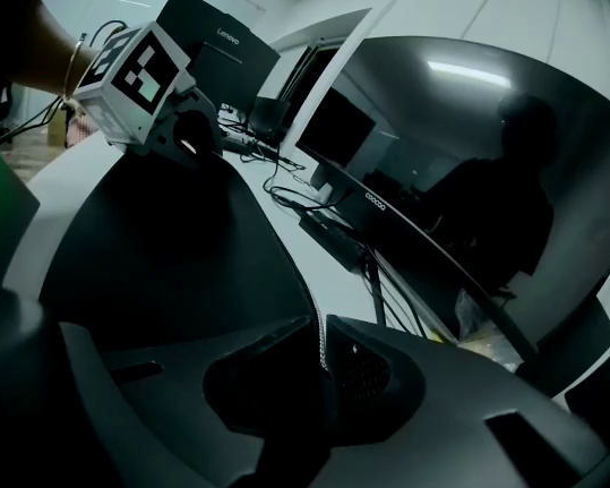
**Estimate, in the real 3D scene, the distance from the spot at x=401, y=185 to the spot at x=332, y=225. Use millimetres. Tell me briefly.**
Close to 134 mm.

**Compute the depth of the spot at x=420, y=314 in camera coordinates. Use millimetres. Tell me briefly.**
About 260 mm from the camera.

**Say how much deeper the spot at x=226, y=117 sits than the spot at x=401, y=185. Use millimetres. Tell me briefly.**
Around 773 mm deeper.

